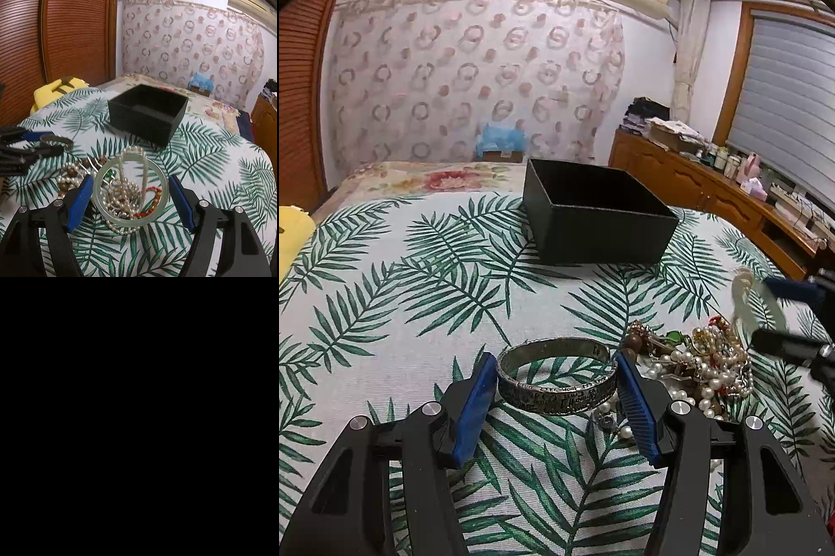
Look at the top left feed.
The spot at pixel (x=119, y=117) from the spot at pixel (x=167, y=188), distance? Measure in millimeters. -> ~170 millimeters
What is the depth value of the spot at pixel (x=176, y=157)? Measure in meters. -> It's roughly 0.218 meters from the lens.
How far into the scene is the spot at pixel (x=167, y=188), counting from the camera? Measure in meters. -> That's 0.111 meters.
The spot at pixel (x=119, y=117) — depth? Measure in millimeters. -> Close to 244 millimeters.
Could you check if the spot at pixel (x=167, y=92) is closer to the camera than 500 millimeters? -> yes
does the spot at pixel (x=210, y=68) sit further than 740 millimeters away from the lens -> yes
